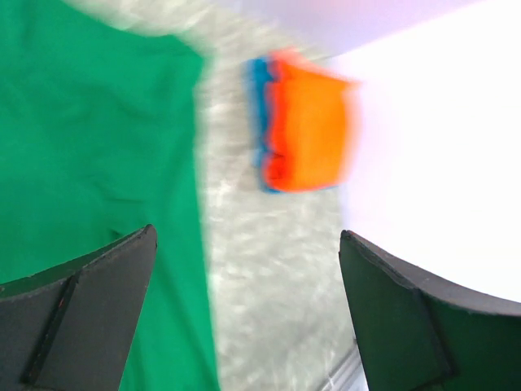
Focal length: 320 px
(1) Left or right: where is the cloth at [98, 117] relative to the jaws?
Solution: Left, I think.
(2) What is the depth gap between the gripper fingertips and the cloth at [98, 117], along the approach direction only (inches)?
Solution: Roughly 6.7 inches ahead of the tips.
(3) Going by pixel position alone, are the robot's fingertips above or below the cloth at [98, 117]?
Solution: The robot's fingertips appear below the cloth at [98, 117] in the photo.
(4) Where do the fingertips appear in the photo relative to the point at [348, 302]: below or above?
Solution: The fingertips appear above the point at [348, 302] in the photo.
